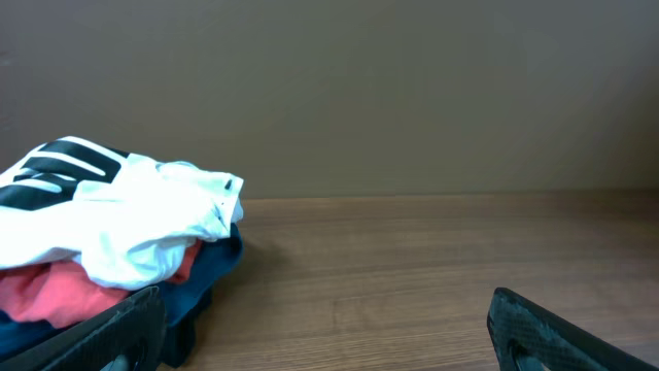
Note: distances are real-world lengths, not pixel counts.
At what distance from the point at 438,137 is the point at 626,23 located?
0.387 m

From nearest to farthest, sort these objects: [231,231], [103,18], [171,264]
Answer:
[171,264], [231,231], [103,18]

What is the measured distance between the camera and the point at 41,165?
1.136 feet

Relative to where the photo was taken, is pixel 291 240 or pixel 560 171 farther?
pixel 560 171

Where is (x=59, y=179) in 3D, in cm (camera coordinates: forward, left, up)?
(31.2, 25.6, 0.7)

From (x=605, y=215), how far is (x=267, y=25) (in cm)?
73.7

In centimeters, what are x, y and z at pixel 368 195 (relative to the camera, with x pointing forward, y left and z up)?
(68.4, -7.7, -1.7)

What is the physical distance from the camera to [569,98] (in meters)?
0.656

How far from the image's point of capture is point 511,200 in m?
0.703

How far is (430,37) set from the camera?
1.834 feet

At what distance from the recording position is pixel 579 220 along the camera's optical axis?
0.641 metres

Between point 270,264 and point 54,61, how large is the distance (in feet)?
1.454

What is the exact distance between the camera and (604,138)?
28.18 inches

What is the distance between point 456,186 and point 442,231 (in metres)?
0.173

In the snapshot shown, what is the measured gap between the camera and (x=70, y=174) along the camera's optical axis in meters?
0.351

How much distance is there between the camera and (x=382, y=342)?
362 millimetres

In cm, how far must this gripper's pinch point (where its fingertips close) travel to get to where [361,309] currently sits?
33.2

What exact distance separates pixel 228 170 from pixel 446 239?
0.404m

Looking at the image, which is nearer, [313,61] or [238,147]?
[313,61]

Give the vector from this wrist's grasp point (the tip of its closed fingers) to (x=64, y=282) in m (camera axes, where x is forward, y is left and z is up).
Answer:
(0.173, 0.215, -0.044)

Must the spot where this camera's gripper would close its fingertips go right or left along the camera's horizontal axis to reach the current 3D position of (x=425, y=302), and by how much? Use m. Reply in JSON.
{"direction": "right", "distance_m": 0.121}

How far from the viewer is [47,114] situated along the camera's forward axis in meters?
0.529

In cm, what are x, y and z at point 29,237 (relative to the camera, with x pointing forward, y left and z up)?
(26.8, 24.4, -4.1)

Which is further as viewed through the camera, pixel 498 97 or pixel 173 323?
pixel 498 97

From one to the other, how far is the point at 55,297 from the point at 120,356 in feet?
0.837

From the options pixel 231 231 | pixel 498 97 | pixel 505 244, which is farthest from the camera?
pixel 498 97

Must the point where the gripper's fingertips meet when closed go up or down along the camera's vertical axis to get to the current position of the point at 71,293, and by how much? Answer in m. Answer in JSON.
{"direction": "down", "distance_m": 0.052}
